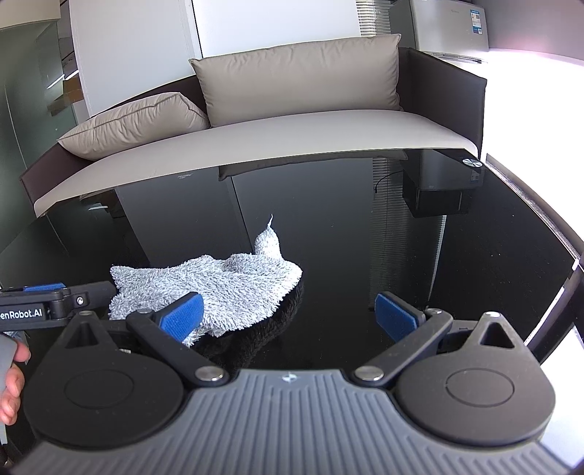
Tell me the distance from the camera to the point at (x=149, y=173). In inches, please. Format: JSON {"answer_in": 28.5}
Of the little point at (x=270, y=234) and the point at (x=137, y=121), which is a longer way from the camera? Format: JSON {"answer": "point at (x=137, y=121)"}
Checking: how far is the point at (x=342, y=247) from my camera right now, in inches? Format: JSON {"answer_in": 10.5}
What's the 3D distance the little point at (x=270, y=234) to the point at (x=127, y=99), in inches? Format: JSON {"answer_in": 69.3}
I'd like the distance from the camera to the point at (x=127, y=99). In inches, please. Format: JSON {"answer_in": 54.5}
